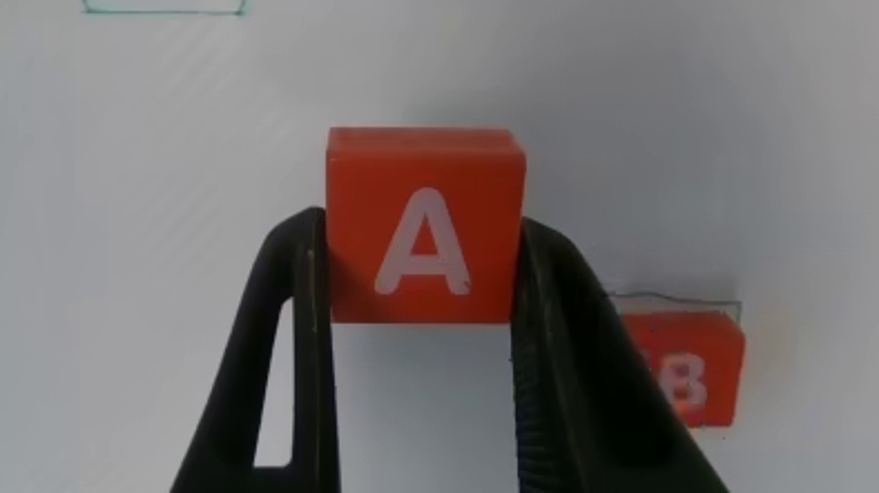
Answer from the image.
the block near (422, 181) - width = 29 millimetres.
